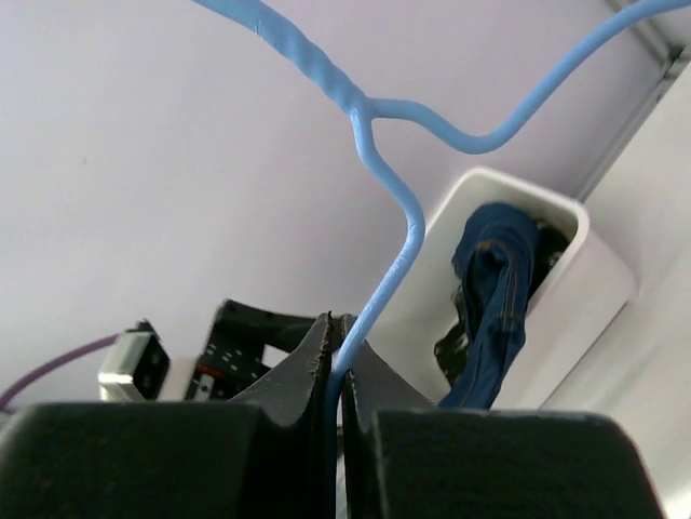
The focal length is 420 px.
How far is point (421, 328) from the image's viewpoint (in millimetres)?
753

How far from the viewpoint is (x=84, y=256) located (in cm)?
57.4

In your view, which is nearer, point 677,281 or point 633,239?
point 677,281

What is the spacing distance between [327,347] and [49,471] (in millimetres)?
84

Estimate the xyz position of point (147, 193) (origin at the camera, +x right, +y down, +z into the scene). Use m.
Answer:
(-0.265, -0.094, 0.562)

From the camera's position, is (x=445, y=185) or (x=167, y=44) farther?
(x=445, y=185)

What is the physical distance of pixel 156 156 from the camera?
0.546 m

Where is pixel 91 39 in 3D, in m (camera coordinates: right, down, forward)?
(-0.291, -0.256, 0.478)

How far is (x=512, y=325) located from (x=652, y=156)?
0.403m

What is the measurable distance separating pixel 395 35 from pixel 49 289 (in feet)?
1.927

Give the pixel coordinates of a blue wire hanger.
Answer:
(383,162)

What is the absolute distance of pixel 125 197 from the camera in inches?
21.92

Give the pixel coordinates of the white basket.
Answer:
[578, 233]

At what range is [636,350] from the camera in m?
0.509

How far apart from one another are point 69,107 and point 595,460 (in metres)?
0.617

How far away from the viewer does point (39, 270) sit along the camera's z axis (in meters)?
0.566

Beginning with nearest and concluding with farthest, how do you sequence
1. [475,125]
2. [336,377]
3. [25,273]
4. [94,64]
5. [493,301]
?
[336,377]
[493,301]
[94,64]
[25,273]
[475,125]

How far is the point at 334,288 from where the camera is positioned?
0.698m

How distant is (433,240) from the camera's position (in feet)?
2.278
